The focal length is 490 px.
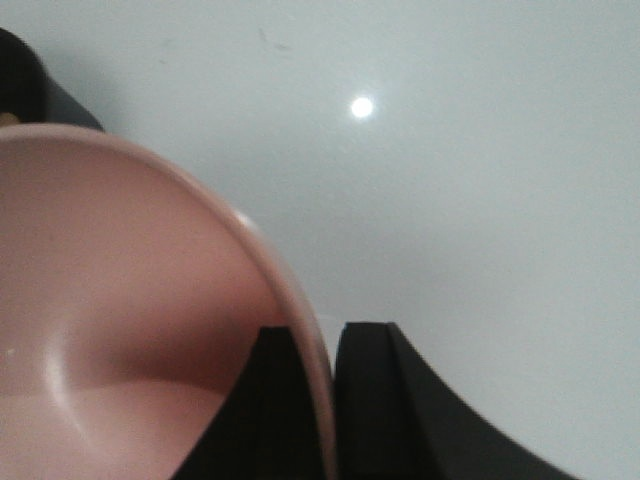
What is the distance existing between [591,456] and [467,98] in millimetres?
224

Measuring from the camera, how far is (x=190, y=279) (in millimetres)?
145

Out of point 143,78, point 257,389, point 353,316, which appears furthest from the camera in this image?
point 143,78

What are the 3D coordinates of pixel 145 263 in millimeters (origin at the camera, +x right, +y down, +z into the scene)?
(-53, 10, 145)

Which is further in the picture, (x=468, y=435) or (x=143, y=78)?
(x=143, y=78)

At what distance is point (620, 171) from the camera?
0.301 m

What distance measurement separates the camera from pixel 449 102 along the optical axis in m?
0.332

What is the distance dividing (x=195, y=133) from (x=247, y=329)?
0.241 metres

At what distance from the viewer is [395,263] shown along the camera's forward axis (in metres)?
0.303

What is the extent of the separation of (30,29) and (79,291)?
36.0cm

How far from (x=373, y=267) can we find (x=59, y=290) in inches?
7.52

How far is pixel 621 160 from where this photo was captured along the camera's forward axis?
30.3 centimetres

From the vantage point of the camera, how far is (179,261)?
0.144 metres

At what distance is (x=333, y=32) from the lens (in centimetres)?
36.3

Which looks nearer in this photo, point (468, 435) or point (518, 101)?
point (468, 435)

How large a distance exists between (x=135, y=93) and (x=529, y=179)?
0.942 feet

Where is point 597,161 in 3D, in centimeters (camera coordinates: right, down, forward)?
(16.9, -4.2, 30.5)

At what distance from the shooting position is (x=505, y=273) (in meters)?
0.293

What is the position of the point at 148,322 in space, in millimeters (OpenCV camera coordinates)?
(-53, 28, 149)

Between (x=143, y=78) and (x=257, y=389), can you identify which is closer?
(x=257, y=389)

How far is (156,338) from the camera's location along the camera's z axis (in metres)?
0.150

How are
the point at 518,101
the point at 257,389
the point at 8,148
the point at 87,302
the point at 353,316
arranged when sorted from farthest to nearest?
the point at 518,101 → the point at 353,316 → the point at 87,302 → the point at 8,148 → the point at 257,389

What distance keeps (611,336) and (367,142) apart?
0.608 feet
